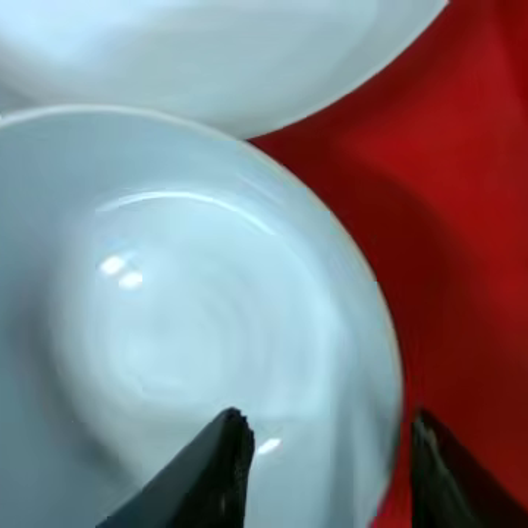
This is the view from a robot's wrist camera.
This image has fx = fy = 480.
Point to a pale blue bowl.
125,323
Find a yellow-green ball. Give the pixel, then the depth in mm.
Can't see any yellow-green ball.
